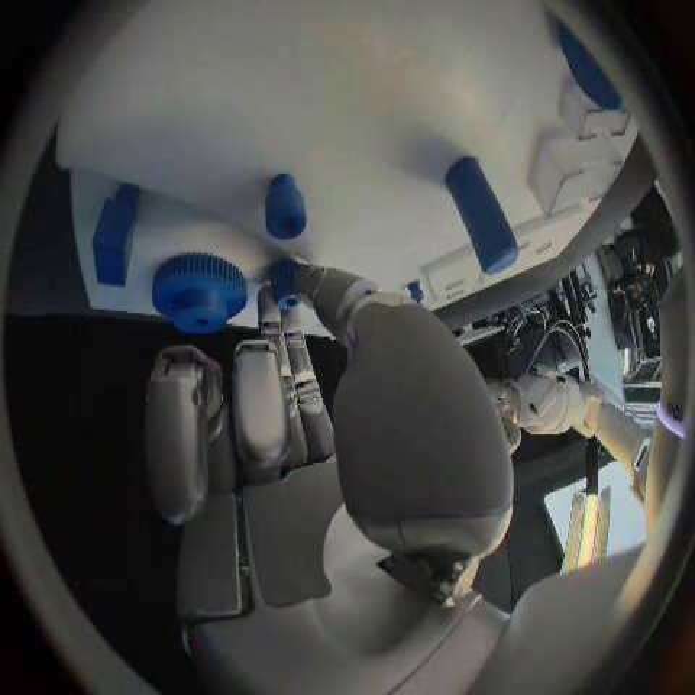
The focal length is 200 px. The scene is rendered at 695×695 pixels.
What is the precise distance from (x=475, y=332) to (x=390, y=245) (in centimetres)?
157.4

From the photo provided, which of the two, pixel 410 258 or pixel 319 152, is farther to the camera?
pixel 410 258

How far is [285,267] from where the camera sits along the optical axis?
0.348ft

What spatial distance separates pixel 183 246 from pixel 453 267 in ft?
0.634

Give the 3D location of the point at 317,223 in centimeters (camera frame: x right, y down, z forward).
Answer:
(-1.1, -4.5, 8.1)

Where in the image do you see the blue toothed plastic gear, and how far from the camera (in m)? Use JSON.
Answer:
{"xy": [200, 288], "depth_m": 0.089}

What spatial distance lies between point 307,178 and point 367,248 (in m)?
0.059

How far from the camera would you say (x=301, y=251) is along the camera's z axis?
0.320 ft

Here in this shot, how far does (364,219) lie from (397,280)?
3.54 inches

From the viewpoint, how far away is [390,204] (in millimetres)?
79

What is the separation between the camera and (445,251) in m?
0.132

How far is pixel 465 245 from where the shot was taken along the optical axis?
13.0 cm

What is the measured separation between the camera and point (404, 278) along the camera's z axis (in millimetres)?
168

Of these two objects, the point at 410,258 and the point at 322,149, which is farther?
the point at 410,258

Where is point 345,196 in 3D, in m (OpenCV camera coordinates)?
(0.001, -0.048, 0.069)

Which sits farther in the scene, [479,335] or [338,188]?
[479,335]

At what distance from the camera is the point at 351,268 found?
127mm

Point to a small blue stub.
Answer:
(284, 271)

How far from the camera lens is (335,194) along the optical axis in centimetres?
6.7
